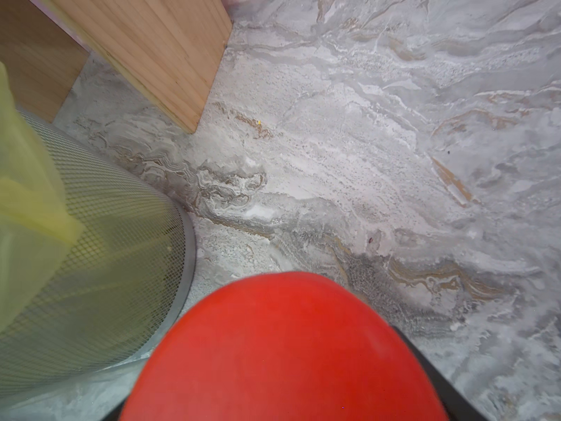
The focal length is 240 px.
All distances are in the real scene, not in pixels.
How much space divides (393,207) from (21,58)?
68.0cm

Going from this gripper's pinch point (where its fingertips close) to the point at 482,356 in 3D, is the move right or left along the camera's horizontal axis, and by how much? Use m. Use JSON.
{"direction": "right", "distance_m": 0.139}

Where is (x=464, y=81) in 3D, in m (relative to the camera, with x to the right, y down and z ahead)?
(0.187, -0.122, 0.229)

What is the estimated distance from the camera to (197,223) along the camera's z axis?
290 millimetres

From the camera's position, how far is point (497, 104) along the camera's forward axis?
0.21m

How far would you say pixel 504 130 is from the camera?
202mm

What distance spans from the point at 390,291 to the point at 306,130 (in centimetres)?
18.2

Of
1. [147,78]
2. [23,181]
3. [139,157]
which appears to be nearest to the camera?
[23,181]

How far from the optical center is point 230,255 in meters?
0.26

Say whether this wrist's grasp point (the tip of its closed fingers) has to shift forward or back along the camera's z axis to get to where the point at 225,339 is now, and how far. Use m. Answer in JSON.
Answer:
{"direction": "back", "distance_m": 0.037}

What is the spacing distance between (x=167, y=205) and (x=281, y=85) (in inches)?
7.99

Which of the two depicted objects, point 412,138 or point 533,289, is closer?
point 533,289

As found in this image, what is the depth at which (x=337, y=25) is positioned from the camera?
313 millimetres

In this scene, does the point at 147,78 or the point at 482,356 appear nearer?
the point at 482,356

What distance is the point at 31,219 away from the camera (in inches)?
5.15

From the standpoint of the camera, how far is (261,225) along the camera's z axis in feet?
0.85

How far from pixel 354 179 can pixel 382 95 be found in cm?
9.9

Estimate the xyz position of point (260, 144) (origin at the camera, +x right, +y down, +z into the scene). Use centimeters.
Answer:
(-2.4, -7.7, 29.5)

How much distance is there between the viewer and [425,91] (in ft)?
0.79

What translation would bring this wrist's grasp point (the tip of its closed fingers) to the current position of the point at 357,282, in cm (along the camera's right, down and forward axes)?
(6.4, 1.1, 11.2)

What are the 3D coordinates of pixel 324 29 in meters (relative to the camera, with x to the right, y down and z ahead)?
(0.061, -0.233, 0.319)

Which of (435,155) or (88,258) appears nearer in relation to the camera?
(88,258)

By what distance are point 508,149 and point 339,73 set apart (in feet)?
0.62

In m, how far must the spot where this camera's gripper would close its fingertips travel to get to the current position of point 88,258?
0.15

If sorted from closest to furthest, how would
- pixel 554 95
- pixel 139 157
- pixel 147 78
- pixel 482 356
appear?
pixel 482 356 < pixel 554 95 < pixel 147 78 < pixel 139 157

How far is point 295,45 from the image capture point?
0.33 m

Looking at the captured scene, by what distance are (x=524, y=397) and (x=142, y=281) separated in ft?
0.96
